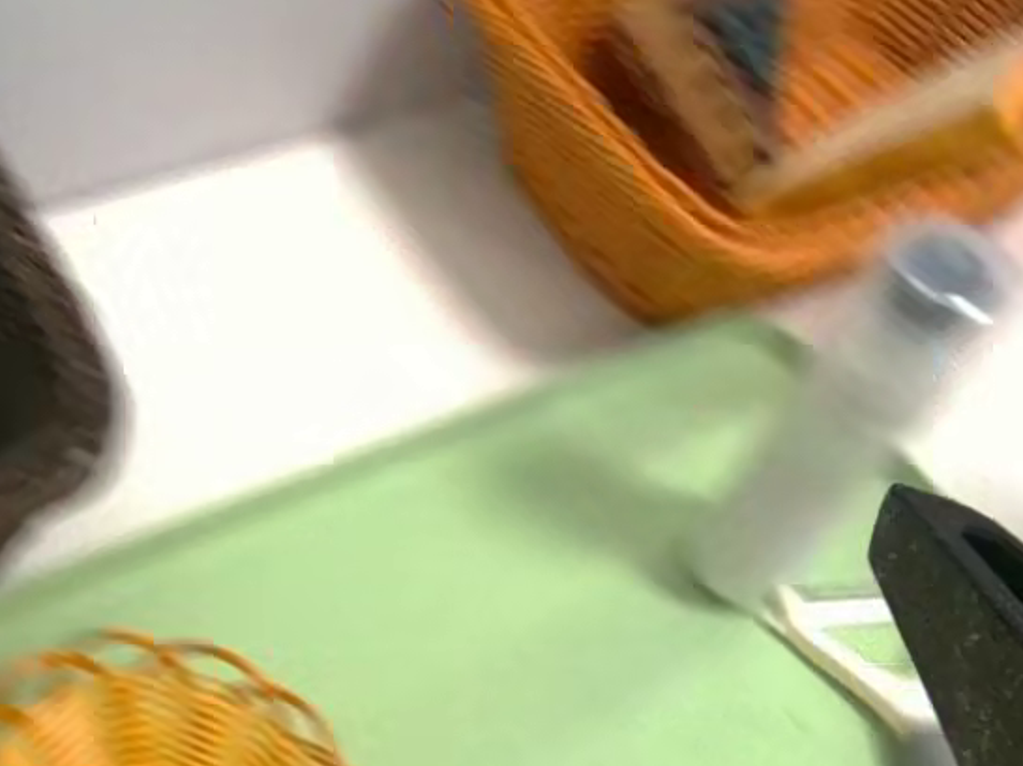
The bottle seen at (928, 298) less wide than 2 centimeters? no
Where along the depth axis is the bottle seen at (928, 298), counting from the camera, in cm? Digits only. 31.0
